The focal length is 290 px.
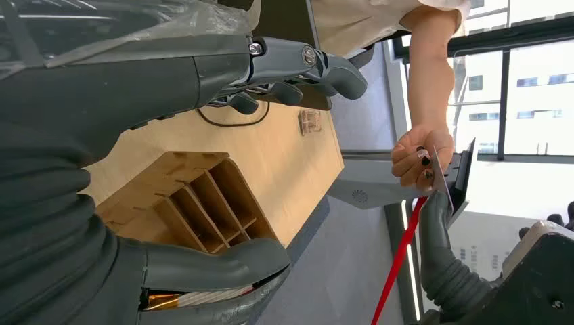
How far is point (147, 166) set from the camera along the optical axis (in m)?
0.322

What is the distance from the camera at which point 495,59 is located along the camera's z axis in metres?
2.307

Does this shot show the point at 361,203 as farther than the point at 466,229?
No

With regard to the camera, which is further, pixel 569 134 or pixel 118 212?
pixel 569 134

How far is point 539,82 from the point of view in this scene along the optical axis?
7.218 feet

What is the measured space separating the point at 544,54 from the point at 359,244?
1.950 m

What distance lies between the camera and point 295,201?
55.4 cm

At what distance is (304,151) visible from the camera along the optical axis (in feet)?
1.888

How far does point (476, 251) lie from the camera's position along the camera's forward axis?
2.080 metres

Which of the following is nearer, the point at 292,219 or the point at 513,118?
the point at 292,219

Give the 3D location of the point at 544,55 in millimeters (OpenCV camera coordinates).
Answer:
(1894, -802, 2136)

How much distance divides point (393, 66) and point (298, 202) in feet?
7.254

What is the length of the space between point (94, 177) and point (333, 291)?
173.1cm

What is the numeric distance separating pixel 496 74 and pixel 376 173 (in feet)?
6.288

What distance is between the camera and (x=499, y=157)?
2477 mm

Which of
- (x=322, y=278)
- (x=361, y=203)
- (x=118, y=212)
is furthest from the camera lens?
(x=322, y=278)

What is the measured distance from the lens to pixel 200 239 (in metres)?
0.307

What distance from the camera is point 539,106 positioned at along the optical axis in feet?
7.381

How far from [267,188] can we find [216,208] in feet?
0.629

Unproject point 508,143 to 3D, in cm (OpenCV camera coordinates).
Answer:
(185.9, -18.1, 243.7)

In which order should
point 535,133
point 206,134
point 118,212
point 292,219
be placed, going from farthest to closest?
point 535,133, point 292,219, point 206,134, point 118,212

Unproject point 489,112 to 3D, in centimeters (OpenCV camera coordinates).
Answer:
(170.4, -43.9, 245.2)

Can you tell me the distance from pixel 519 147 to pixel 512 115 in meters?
0.282
